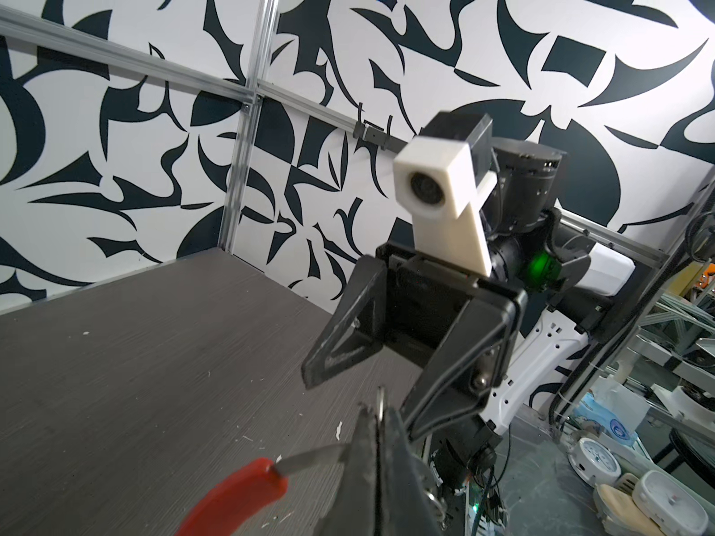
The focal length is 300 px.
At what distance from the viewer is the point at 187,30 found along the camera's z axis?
1.984ft

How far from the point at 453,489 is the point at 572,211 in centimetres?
56.0

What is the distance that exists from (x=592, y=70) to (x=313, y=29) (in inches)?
24.30

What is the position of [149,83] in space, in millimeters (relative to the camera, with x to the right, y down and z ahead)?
(-398, -335, 596)

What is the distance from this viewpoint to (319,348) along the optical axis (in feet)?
0.522

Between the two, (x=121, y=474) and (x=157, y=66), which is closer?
(x=121, y=474)

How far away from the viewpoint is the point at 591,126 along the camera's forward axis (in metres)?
0.563

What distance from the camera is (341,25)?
0.689m

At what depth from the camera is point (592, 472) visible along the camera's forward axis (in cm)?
60.3

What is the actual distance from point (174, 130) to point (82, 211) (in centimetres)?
23.2

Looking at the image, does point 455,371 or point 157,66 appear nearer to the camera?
point 455,371

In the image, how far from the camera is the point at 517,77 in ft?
1.931

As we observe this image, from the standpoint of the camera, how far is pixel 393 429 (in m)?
0.081

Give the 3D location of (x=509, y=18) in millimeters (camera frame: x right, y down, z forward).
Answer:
(309, -470, 567)

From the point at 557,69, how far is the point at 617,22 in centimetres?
11.3

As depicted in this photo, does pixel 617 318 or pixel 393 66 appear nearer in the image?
pixel 617 318

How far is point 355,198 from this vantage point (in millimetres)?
788
